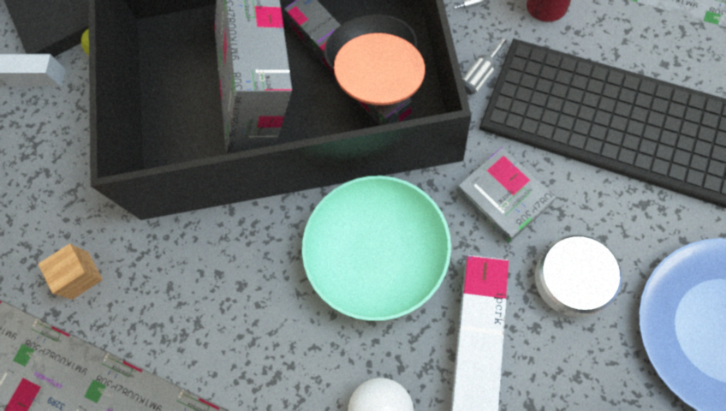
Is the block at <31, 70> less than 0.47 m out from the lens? no
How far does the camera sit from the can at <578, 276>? It's 0.634 m away.
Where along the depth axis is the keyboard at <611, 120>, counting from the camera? Close to 0.709 m.
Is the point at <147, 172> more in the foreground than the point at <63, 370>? yes
